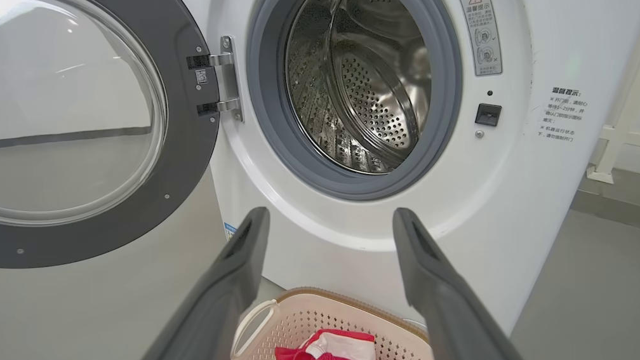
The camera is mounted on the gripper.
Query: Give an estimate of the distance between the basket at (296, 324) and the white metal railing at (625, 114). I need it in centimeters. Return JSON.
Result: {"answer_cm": 123.0}
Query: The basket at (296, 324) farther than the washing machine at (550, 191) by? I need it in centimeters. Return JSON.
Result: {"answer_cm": 25.0}
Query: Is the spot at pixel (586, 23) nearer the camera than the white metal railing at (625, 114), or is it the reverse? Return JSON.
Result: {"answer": "spot at pixel (586, 23)"}
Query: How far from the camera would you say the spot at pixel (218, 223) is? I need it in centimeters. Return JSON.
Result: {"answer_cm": 102.3}
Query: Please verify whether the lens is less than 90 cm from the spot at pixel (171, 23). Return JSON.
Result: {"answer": true}
